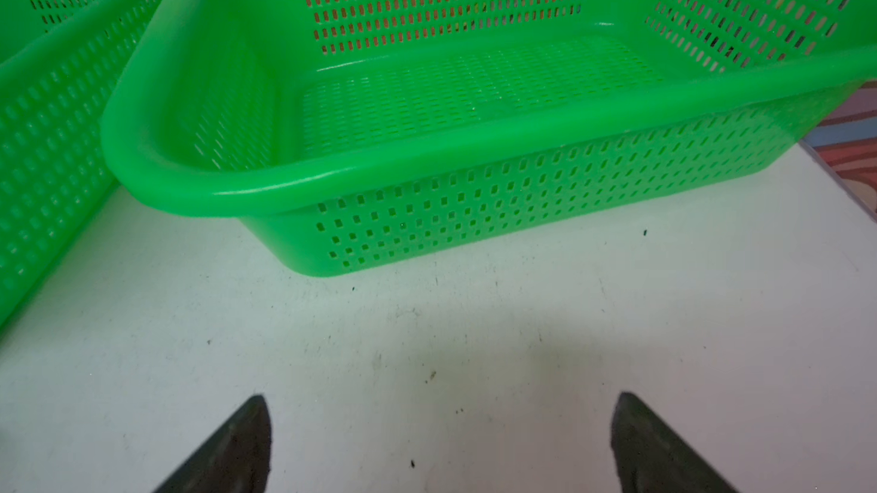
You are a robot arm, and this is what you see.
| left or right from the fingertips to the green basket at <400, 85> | left |
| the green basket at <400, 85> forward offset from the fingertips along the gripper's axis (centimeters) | 27 |
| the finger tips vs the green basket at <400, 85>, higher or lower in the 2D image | lower |
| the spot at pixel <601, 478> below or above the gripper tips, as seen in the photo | below |
